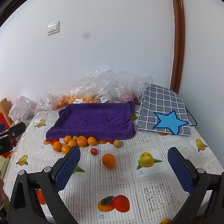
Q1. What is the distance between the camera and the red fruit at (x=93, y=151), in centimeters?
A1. The camera is 33.0 centimeters from the red fruit at (x=93, y=151).

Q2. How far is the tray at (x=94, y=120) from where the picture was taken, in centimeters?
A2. It's about 48.4 centimeters away.

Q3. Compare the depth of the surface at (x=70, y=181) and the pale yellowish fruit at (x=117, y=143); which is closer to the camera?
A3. The surface at (x=70, y=181) is closer to the camera.

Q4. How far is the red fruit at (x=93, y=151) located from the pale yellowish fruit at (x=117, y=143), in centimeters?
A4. Around 8.4 centimeters.

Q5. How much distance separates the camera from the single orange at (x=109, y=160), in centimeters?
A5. The depth is 28.2 centimeters.

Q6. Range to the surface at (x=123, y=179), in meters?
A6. 0.254 meters.

